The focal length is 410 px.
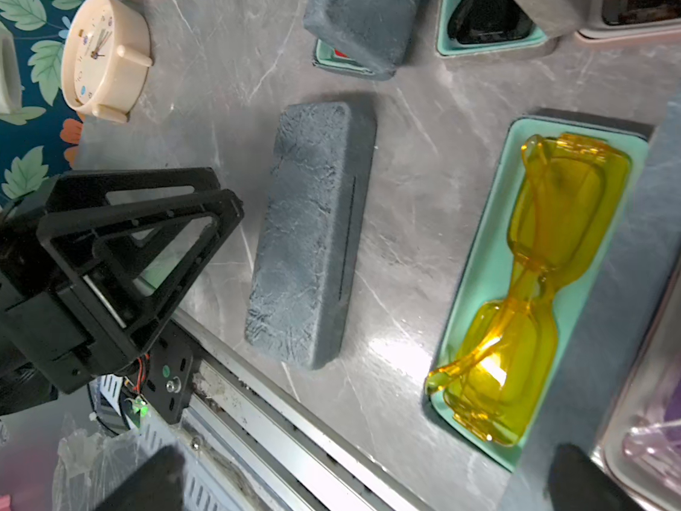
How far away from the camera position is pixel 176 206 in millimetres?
210

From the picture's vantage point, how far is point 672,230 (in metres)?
0.116

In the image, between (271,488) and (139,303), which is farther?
(271,488)

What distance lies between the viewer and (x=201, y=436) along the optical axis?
35.5cm

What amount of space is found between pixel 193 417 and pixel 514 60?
1.163 feet

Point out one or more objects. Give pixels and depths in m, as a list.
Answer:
- pink case (680,335): 0.174 m

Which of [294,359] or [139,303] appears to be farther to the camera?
[294,359]

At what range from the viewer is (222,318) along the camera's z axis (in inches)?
14.00

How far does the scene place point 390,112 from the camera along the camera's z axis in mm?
267

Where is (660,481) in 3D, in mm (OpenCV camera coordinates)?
(131, 86, 166)

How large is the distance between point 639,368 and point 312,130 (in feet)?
0.697

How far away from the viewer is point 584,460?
87mm

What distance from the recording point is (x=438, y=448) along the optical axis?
9.41 inches

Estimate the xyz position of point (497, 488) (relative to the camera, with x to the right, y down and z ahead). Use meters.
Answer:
(0.084, 0.116, 0.220)

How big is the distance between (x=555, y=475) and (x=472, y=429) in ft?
0.396

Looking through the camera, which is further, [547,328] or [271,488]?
[271,488]

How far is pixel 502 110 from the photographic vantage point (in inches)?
8.90

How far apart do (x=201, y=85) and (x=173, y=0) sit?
0.382 ft
